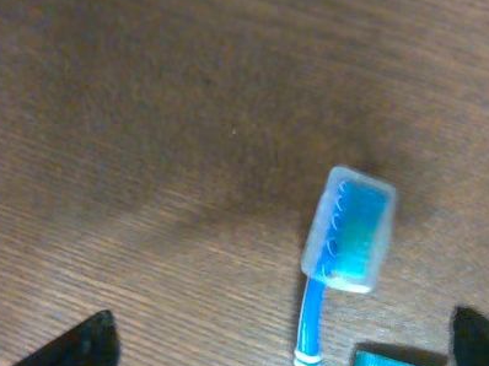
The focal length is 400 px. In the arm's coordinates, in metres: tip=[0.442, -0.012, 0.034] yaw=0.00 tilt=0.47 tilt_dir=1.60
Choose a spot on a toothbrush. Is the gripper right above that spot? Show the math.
Toothbrush: pixel (347, 245)
Where the gripper would land: (276, 291)
Error right in the picture ≈ 0.022 m
Error up in the picture ≈ 0.018 m
Picture right, in the arm's axes = (cos(yaw), sin(yaw)) = (cos(0.00), sin(0.00)) = (1.000, 0.000)
Picture up, in the arm's axes = (-sin(yaw), cos(yaw)) = (0.000, 1.000)
Move = error right · picture right + error up · picture up = 0.022 · (1.000, 0.000) + 0.018 · (0.000, 1.000) = (0.022, 0.018) m
Goal = tip + move = (0.442, -0.012) + (0.022, 0.018) = (0.464, 0.006) m
Length of the move = √(0.022² + 0.018²) = 0.028 m
Lined up (within 0.02 m)? 0.028 ≥ 0.02, so no
